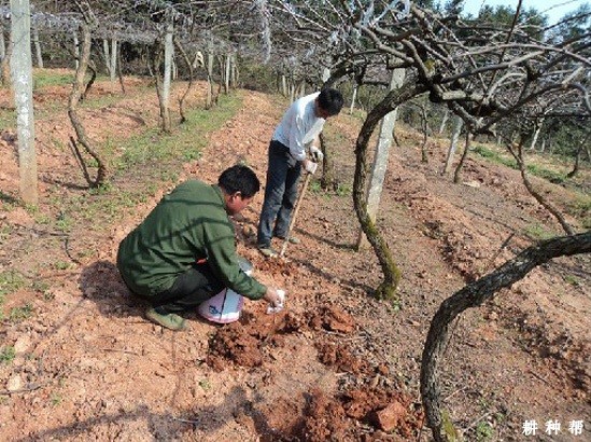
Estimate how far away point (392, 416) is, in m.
2.90
